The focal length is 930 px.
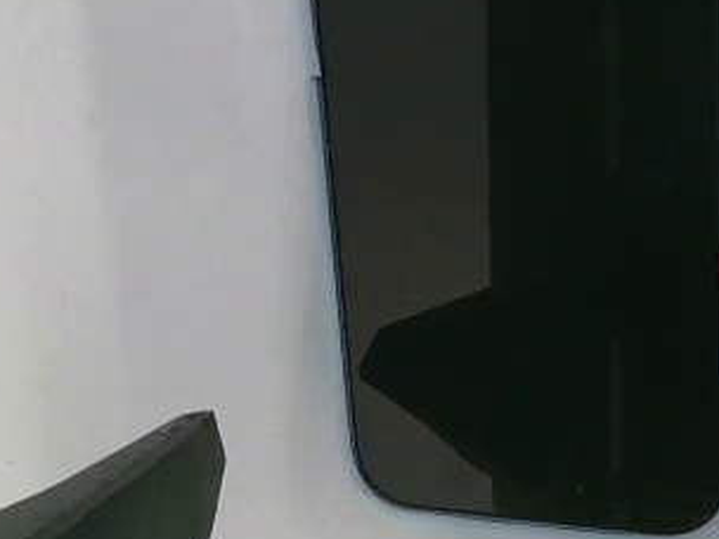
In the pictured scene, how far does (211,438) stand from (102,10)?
94 mm

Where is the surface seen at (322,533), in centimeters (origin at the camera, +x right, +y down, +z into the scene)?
(-0.7, 5.4, 19.0)

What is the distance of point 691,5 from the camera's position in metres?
0.13

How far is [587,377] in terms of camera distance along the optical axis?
14.6 cm

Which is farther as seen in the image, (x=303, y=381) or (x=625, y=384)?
(x=303, y=381)

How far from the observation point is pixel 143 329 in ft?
0.67

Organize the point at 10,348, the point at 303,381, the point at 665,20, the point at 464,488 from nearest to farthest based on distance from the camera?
the point at 665,20 → the point at 464,488 → the point at 303,381 → the point at 10,348

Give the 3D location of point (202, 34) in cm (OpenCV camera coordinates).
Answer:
(-2.9, -4.5, 18.7)

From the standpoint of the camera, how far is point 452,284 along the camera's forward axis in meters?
0.15

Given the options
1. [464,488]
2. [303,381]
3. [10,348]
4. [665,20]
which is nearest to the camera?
[665,20]

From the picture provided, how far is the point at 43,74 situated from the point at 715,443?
6.11 inches

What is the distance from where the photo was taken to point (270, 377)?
0.19 meters

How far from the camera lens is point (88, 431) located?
217 millimetres

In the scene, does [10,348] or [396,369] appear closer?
[396,369]

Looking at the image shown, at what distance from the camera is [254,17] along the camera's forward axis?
0.592ft

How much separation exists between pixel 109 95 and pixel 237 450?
3.05 inches

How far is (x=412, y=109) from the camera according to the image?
0.505ft

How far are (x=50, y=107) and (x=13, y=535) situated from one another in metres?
0.12

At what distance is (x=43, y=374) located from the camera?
22.1 centimetres

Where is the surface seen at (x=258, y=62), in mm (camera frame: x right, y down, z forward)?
(-18, -39, 181)

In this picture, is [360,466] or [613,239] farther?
[360,466]

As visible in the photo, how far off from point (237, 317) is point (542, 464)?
0.07 meters
